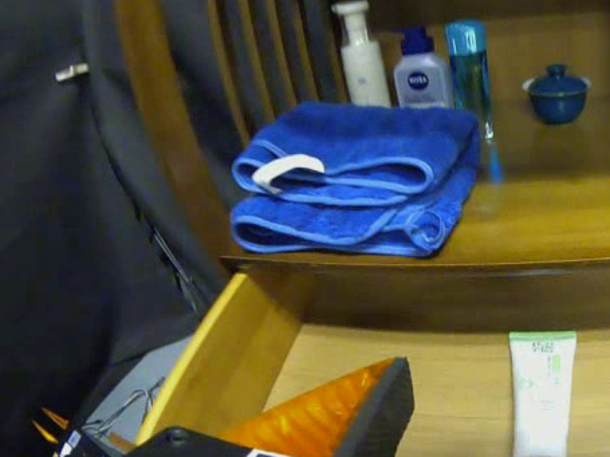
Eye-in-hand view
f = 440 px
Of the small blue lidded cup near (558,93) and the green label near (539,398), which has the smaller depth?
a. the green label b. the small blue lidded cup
a. the green label
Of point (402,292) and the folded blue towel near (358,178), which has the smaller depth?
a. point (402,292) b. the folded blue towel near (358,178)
b. the folded blue towel near (358,178)
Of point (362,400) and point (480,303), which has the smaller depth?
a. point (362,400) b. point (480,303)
a. point (362,400)
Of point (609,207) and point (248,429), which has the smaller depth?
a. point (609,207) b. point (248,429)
b. point (248,429)
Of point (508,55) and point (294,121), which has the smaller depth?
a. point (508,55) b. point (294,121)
b. point (294,121)
